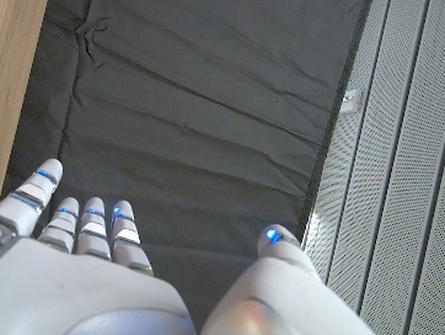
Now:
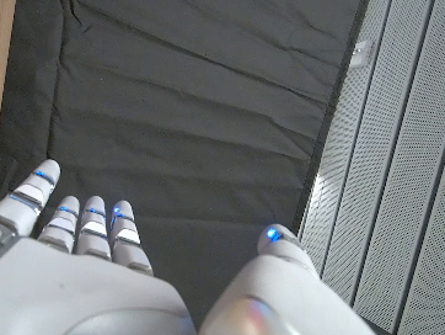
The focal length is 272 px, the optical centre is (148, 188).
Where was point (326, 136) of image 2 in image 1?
[320, 175]
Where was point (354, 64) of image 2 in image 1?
[345, 110]
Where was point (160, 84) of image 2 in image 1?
[164, 118]
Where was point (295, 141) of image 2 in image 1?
[290, 177]
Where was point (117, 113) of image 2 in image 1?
[122, 143]
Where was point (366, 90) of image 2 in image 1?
[358, 135]
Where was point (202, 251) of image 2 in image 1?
[199, 282]
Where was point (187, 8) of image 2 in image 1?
[191, 52]
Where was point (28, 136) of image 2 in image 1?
[38, 159]
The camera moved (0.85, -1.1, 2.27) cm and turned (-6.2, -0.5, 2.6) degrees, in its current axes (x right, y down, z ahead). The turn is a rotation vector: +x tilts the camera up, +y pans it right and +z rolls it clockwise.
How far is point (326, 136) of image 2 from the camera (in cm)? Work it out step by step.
Match in image 1: (320, 175)
Lens distortion: small
With the camera's turn undone = (320, 175) rotated by (6.2, 0.5, -2.6) degrees = (324, 137)
Disparity in x = 324 − 326 = -2 px, too small to triangulate
Estimated depth ≈ 82.6 cm
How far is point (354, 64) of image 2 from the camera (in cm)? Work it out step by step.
Match in image 1: (345, 110)
Lens distortion: small, but non-square pixels can throw off triangulation
Estimated depth ≈ 152.4 cm
